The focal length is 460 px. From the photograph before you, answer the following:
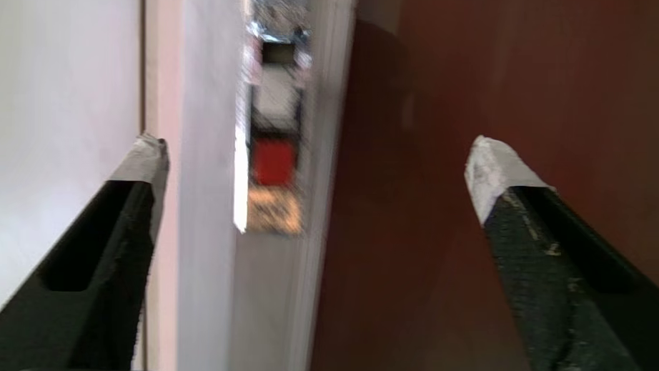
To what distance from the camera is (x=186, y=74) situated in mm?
386

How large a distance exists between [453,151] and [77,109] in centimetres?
34.8

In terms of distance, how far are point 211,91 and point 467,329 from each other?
30.7cm

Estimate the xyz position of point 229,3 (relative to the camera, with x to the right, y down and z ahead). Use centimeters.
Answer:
(-8.1, -14.7, 36.3)

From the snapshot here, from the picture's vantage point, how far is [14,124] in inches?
17.08

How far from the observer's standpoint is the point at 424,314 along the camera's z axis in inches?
17.05

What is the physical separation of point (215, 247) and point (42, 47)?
251mm

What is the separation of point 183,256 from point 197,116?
141mm

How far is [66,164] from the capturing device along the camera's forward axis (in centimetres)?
44.7

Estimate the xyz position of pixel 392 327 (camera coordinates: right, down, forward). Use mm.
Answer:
(56, 131, 441)

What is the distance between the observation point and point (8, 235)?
477mm

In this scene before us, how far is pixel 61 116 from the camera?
0.430 m

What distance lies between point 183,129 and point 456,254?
26.0 cm

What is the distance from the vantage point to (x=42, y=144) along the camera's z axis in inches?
17.32

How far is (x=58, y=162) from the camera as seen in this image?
1.464ft

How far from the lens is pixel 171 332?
0.479m

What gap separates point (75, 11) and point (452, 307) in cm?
43.2

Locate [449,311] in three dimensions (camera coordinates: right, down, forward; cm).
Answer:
(10.5, 11.2, 42.9)
